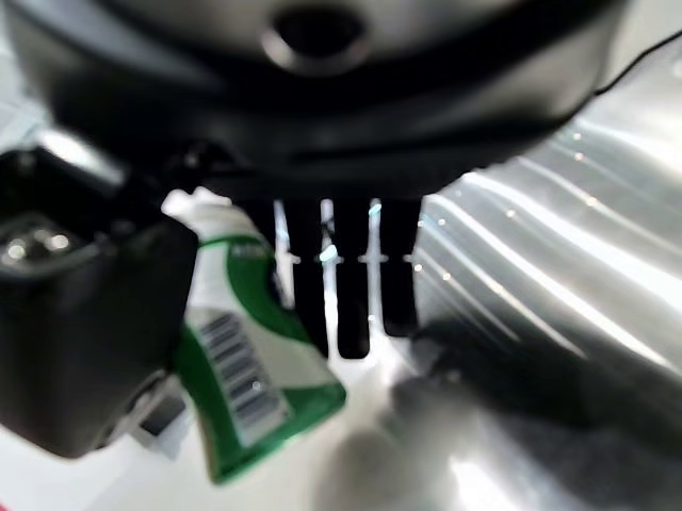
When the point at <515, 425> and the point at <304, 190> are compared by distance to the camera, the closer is the point at <304, 190>.
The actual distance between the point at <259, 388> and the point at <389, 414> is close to 91 mm.
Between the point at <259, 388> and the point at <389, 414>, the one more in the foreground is the point at <259, 388>.
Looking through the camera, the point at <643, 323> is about 114 mm away.
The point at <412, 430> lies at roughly 136 mm from the camera.
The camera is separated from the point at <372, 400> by 155 mm.
